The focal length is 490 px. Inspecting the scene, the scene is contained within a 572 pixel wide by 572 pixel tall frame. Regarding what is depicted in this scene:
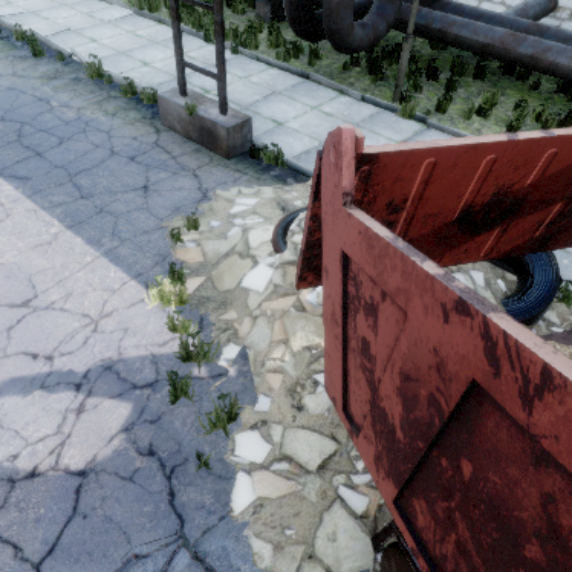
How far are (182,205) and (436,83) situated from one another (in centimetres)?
705

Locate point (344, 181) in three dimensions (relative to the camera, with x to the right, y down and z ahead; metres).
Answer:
(0.31, -0.55, 2.55)

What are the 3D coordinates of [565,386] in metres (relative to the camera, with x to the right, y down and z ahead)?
(0.70, 0.25, 1.23)

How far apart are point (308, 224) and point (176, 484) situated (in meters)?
2.62

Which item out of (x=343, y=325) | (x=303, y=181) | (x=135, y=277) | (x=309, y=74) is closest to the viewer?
(x=343, y=325)

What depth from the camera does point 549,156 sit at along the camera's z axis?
3.48m

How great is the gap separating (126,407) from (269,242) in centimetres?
243

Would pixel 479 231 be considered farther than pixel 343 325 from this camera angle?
Yes

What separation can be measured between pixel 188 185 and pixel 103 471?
15.0 feet

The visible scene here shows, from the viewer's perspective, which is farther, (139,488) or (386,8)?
(386,8)

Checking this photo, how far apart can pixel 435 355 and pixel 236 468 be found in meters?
3.08

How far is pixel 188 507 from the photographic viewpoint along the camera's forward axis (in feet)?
13.9

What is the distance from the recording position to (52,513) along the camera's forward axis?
4162 millimetres

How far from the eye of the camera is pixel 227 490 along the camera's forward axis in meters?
4.35

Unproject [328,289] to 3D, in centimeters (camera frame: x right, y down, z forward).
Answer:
(27, 2, 310)

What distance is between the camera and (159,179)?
7717 mm

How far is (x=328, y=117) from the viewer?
9516 millimetres

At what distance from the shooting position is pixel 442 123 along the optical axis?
9.56 meters

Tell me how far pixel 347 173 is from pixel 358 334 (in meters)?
0.89

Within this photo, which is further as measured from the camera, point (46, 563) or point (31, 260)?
point (31, 260)

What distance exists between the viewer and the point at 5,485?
430 centimetres

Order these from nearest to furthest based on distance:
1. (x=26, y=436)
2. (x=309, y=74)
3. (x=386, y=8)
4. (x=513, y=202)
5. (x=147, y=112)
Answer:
(x=513, y=202) < (x=26, y=436) < (x=147, y=112) < (x=386, y=8) < (x=309, y=74)

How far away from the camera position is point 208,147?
8.37 m
